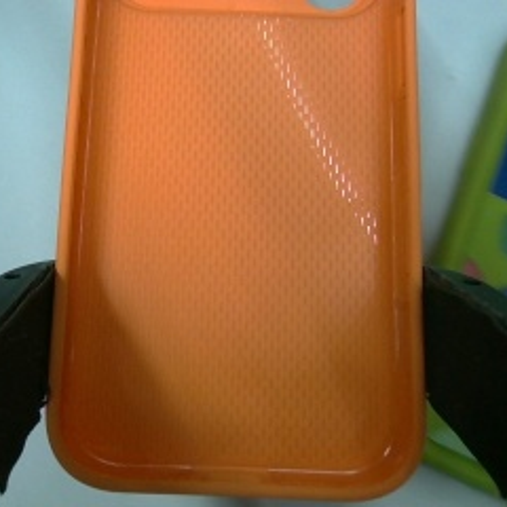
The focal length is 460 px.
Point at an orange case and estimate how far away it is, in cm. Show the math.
Position in the image: (235, 355)
Opposite edges: (60, 249), (419, 249)
Apparent span = 419 - 60 = 359 px
Real span ≈ 6.6 cm
Depth = focal length * real span / apparent span = 460 * 6.6 / 359 = 8.5 cm
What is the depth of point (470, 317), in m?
0.072
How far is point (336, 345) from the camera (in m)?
0.085
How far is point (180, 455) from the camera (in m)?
0.084
